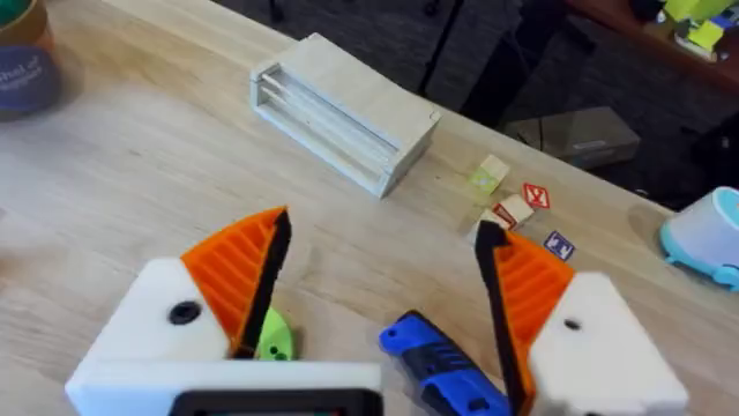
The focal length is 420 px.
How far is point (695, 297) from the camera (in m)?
0.49
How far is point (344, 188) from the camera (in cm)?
45.5
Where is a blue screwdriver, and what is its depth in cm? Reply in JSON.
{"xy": [443, 369], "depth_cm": 33.5}
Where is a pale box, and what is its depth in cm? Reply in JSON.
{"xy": [343, 113], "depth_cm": 46.0}
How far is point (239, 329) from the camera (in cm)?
12.1
